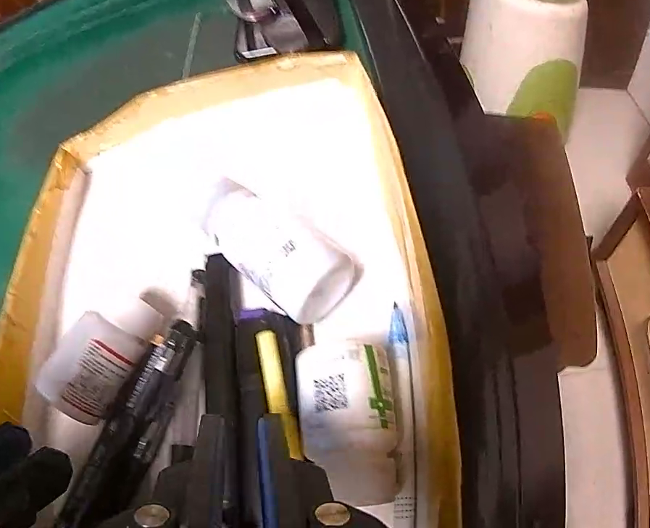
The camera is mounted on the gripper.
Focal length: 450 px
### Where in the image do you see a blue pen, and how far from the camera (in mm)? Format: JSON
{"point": [402, 366], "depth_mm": 167}

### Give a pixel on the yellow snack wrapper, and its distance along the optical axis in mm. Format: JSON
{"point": null, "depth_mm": null}

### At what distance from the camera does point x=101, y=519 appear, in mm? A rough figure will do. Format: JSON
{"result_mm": 144}

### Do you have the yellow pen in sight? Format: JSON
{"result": true}

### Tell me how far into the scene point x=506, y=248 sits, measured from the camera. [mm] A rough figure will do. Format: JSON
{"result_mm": 199}

